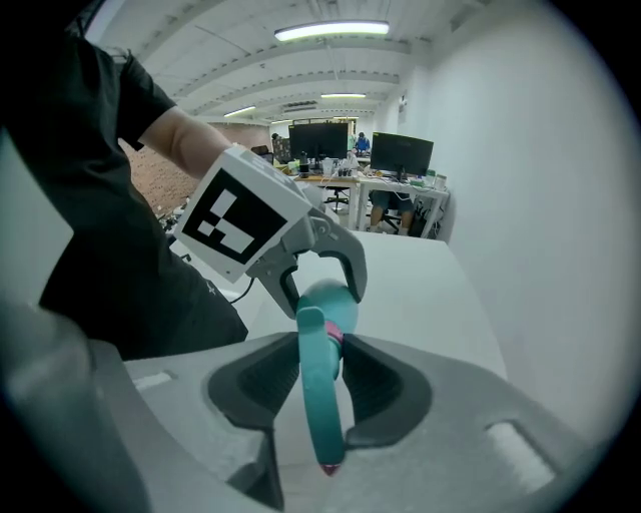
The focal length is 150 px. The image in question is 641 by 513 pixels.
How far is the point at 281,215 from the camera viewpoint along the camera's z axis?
9.9 centimetres

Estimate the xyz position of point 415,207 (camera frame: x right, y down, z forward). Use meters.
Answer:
(1.167, -0.639, 1.685)

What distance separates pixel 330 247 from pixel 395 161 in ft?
5.28

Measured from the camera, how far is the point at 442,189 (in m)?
1.19

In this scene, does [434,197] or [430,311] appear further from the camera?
[434,197]

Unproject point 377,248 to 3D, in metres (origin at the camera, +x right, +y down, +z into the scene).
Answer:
(0.188, -0.033, 0.506)

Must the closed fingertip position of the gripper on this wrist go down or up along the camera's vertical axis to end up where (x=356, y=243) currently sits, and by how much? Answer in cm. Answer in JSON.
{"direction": "up", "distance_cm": 6.8}

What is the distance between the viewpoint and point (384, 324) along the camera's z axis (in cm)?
30.7

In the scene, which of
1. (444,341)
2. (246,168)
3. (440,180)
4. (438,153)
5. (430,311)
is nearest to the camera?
(246,168)

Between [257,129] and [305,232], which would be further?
[257,129]

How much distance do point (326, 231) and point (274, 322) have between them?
26.3 centimetres

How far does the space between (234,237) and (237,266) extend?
0.089 ft

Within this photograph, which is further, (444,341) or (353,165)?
(353,165)

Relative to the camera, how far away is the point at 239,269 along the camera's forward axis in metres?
0.12

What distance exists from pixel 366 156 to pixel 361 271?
15.769ft

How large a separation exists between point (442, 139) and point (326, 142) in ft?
4.52

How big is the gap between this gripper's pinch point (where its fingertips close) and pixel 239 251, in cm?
8.1

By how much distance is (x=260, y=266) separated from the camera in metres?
0.16

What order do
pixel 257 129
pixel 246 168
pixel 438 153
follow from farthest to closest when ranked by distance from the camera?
pixel 257 129
pixel 438 153
pixel 246 168

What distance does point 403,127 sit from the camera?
6.105ft

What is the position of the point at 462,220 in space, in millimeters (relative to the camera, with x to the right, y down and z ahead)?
(1315, -354, 1105)

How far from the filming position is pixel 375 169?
1.36 meters

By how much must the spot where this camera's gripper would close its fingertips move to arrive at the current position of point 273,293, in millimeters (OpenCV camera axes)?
(-53, -11, 71)

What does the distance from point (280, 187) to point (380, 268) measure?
0.41 m

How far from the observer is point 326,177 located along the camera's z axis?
135.2cm

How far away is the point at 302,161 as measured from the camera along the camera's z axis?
1.29 meters

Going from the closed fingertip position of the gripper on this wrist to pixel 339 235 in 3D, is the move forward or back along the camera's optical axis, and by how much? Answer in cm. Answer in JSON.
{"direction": "forward", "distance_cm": 4.1}
